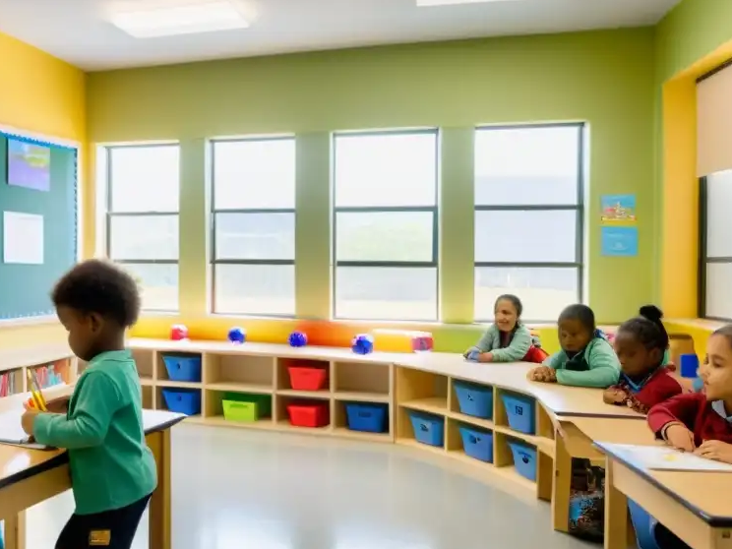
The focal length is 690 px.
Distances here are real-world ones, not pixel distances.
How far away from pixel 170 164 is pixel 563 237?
139 inches

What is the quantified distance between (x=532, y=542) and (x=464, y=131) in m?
3.37

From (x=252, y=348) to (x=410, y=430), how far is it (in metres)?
1.42

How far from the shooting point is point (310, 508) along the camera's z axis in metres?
3.62

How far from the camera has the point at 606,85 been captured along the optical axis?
5446 mm

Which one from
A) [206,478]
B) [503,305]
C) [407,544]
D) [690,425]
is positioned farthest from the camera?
[503,305]

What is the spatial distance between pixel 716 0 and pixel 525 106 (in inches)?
57.2

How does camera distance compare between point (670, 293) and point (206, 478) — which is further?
point (670, 293)

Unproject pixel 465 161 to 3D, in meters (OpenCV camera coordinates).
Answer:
(0.79, -0.89, 5.63)

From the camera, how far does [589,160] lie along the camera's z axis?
5486 millimetres

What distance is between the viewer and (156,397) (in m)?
5.75

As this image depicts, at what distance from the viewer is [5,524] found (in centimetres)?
268

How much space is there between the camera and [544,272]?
561 centimetres

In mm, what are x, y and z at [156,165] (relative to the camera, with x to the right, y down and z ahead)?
(-1952, -1011, 6377)

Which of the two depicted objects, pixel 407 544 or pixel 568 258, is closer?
pixel 407 544

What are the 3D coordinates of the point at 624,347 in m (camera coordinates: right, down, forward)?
(1.14, 0.33, 3.14)

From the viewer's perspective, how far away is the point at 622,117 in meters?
5.43

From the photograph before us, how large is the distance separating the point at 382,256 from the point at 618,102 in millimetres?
2138

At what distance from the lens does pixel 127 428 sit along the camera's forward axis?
6.19 ft

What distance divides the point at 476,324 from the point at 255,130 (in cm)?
250

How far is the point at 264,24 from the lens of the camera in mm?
5203

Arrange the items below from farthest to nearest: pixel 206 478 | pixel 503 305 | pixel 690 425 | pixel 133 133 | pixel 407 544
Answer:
pixel 133 133, pixel 503 305, pixel 206 478, pixel 407 544, pixel 690 425

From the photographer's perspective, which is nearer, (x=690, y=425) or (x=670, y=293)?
(x=690, y=425)
